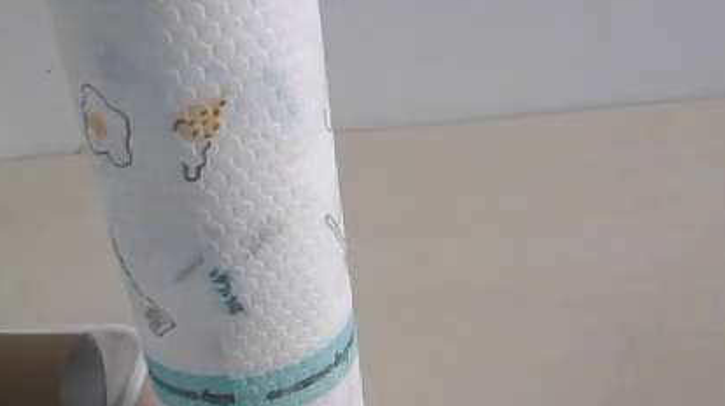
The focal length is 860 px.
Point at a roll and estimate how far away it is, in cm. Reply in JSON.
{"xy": [186, 27], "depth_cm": 23.6}
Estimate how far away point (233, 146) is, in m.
0.258
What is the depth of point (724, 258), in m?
0.487
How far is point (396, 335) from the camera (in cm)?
45.4
